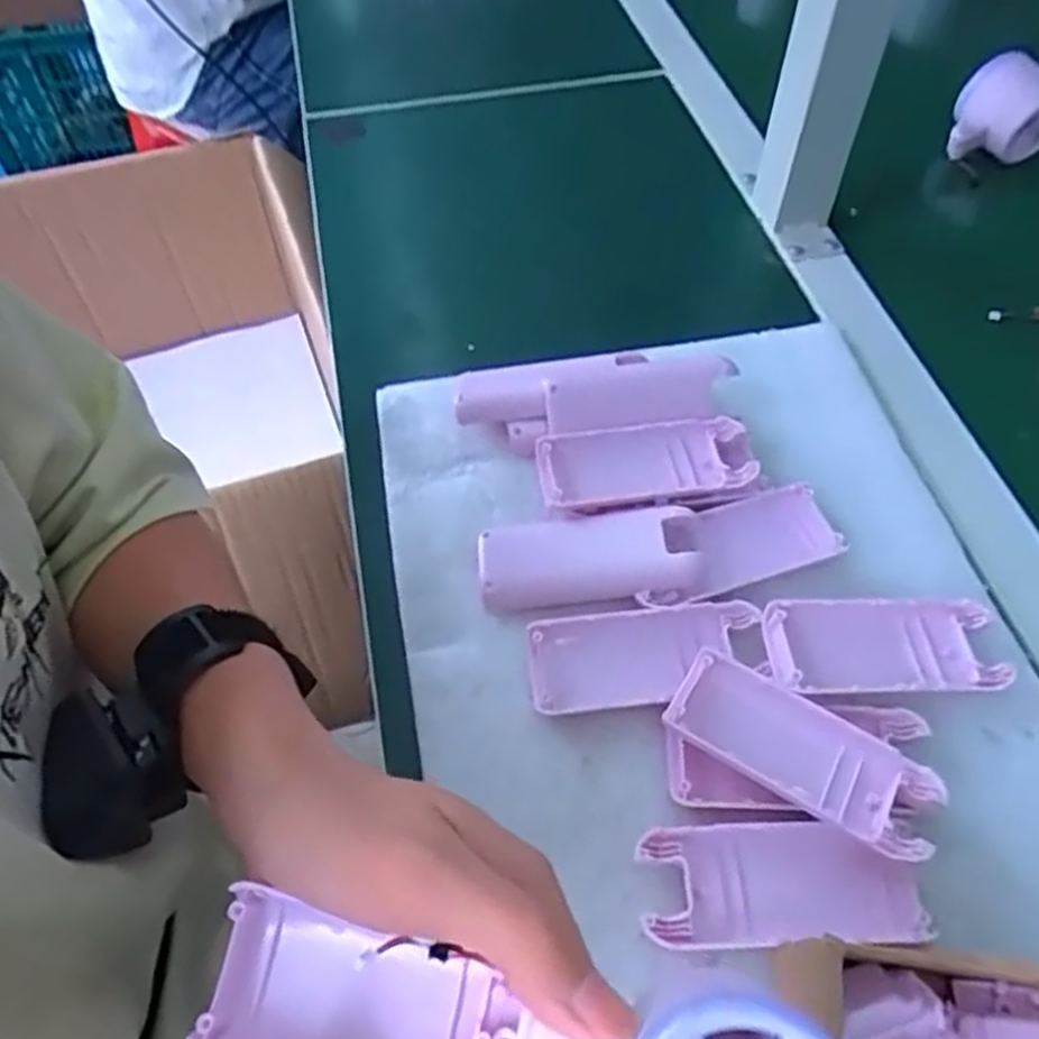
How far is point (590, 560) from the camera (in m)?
0.39
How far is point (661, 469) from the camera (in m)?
0.41
